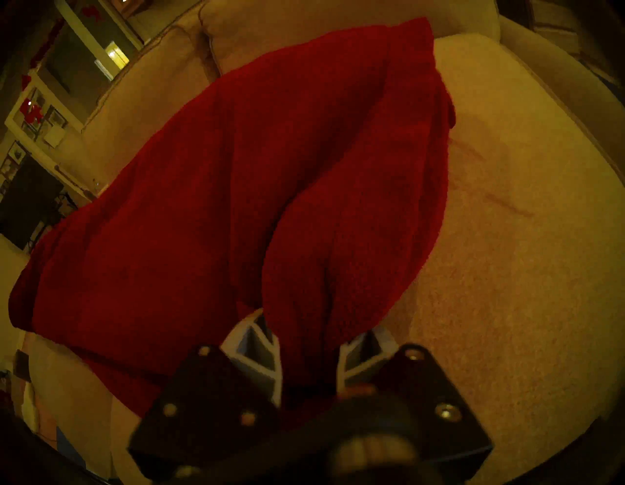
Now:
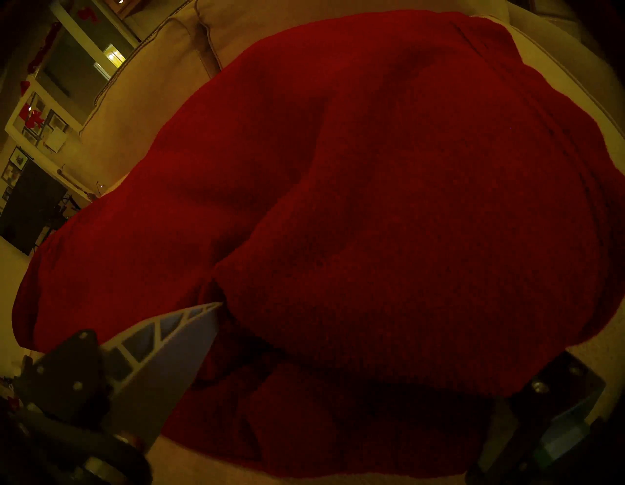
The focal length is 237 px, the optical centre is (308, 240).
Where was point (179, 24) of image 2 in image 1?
[183, 32]
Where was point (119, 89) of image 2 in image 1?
[121, 91]
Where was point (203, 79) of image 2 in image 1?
[203, 85]
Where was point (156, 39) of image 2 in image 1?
[160, 46]
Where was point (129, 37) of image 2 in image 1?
[132, 37]
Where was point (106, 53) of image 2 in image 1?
[108, 50]
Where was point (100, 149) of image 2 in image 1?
[101, 148]
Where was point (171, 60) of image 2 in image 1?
[173, 66]
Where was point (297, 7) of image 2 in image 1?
[296, 22]
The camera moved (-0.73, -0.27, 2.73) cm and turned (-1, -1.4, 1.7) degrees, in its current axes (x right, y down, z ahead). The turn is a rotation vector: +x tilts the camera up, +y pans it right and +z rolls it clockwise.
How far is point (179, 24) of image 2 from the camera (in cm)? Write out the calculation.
Match in image 1: (183, 32)
Lens distortion: too large to triangulate
Depth ≈ 44.2 cm
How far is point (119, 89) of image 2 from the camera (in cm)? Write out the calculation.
Match in image 1: (121, 91)
Lens distortion: too large to triangulate
Depth ≈ 53.3 cm
